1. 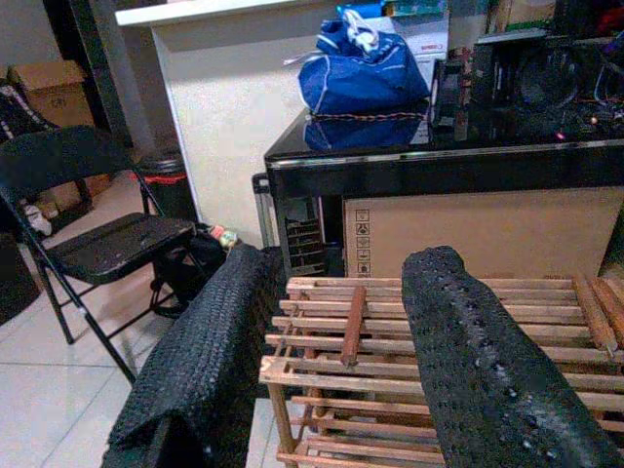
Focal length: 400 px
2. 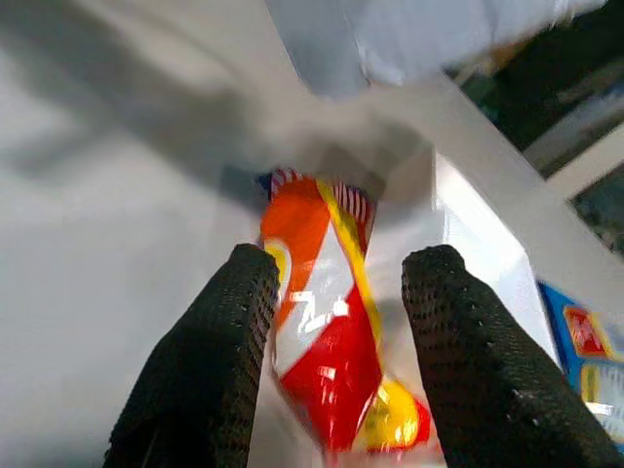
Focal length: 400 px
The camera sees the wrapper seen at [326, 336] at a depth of 130mm.
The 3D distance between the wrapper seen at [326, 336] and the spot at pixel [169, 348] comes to 72mm.
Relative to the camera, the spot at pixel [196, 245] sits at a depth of 148mm.
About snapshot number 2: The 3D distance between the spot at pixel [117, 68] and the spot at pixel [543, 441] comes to 209mm.
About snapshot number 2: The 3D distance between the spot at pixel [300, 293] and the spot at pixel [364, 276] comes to 29mm.
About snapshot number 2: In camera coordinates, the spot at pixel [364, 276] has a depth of 151mm.
